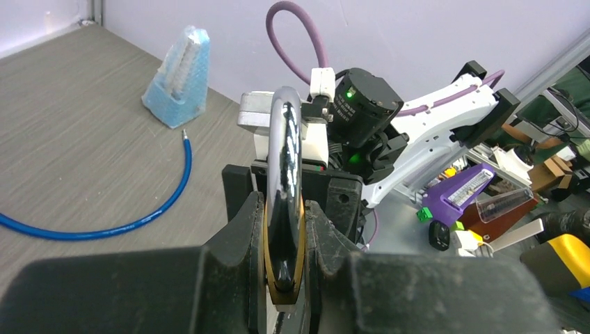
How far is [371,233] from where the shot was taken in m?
0.743

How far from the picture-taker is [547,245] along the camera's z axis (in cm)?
232.1

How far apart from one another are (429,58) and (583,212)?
2.989 metres

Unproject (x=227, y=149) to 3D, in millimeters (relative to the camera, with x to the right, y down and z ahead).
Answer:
(-160, -42, 709)

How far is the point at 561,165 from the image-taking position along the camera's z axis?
11.094 feet

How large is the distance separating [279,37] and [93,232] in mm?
565

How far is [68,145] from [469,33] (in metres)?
0.825

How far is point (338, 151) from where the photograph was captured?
0.297 meters

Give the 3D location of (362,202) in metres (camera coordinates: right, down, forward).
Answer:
(0.126, 0.064, 0.557)

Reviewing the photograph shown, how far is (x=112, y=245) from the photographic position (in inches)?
18.73

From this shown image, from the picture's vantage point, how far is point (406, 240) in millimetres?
783

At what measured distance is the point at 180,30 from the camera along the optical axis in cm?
77.7

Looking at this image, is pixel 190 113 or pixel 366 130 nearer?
pixel 366 130

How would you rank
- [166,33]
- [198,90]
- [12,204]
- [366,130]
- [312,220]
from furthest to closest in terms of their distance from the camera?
[166,33], [198,90], [12,204], [366,130], [312,220]

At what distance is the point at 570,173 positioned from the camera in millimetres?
3345

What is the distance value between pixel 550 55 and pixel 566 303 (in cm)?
272.4

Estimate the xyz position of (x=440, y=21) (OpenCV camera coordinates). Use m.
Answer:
(0.305, -0.308, 0.627)

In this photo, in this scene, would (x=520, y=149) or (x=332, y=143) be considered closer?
(x=332, y=143)

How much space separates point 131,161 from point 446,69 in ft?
2.314

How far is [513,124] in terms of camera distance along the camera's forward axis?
2.765ft

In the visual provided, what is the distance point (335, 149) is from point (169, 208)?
390mm

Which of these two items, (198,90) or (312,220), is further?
(198,90)

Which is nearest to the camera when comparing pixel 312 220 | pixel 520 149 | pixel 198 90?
pixel 312 220
